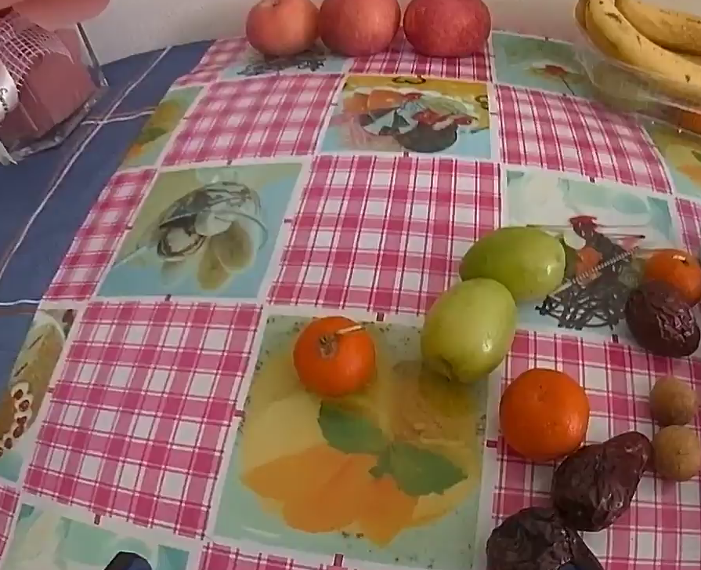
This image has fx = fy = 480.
- How far from the spot at column 644, row 54 is the spot at column 511, row 511? Measure in meters.
- Straight line: 0.332 m.
- Tell me: the spot at column 605, row 543 or the spot at column 672, row 266, which is nearer the camera?
- the spot at column 605, row 543
- i need the depth for the spot at column 511, row 511
Measure in meters.
- The spot at column 511, row 511 sits about 0.173 m away.
- whether the spot at column 616, row 433 is farther from the viewer than the spot at column 644, row 54
Yes or no?
- No
